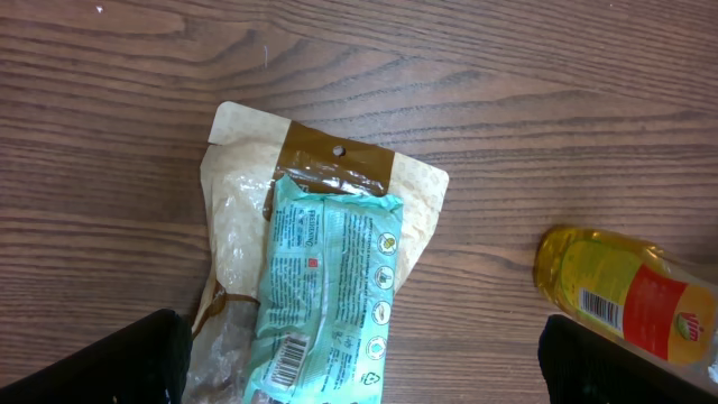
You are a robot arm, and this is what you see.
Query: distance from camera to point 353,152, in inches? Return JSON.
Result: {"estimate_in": 9.1}
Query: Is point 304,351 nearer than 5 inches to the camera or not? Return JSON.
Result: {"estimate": false}
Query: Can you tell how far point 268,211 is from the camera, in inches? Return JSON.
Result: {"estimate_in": 8.2}
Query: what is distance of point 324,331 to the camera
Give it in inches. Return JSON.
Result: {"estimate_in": 7.9}
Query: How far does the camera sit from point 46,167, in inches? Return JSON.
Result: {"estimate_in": 8.2}
